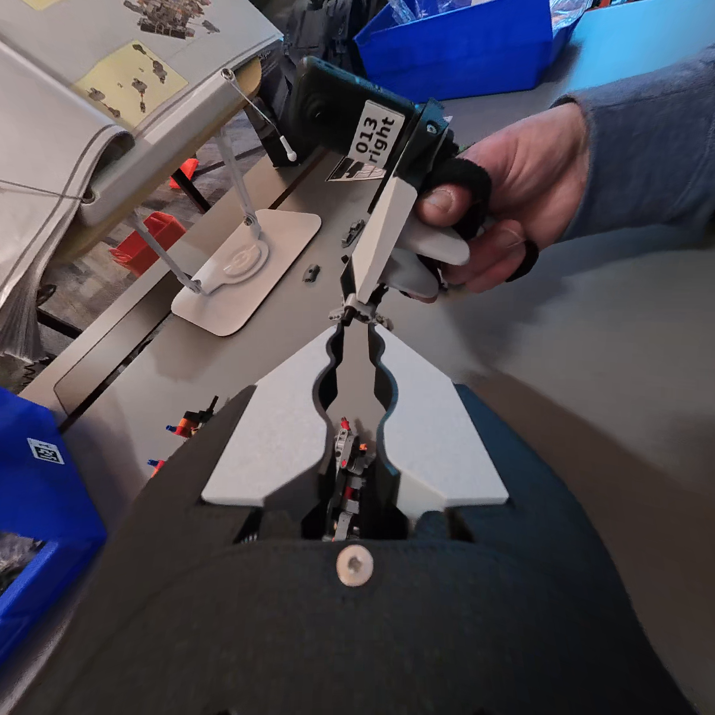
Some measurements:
The camera sees the surface at (x=37, y=112) at a depth of 23.1cm.
Checking the surface at (x=206, y=555) against the surface at (x=416, y=431), the farther from the camera turns out to be the surface at (x=416, y=431).
Measured in 3D, the distance from the surface at (x=59, y=281) to the surface at (x=68, y=315) is 71.7cm.
Between the surface at (x=689, y=235) and the surface at (x=68, y=315), the more distant from the lens is the surface at (x=68, y=315).
A straight line from the surface at (x=37, y=112) to the surface at (x=55, y=134) would be 1.9cm long.
